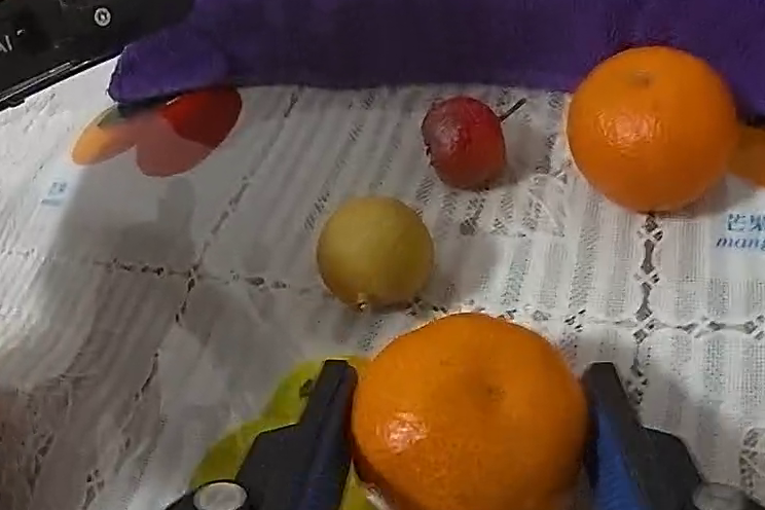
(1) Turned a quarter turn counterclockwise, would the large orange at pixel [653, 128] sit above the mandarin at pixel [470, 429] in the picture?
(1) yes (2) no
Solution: 1
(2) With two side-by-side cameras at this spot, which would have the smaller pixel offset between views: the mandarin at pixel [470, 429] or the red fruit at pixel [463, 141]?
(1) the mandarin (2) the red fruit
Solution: 2
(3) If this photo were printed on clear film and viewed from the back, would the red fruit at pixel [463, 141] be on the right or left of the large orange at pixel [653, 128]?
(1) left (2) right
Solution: 2
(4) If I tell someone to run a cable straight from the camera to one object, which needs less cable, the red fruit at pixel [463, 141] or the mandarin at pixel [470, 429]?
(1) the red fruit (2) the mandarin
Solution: 2
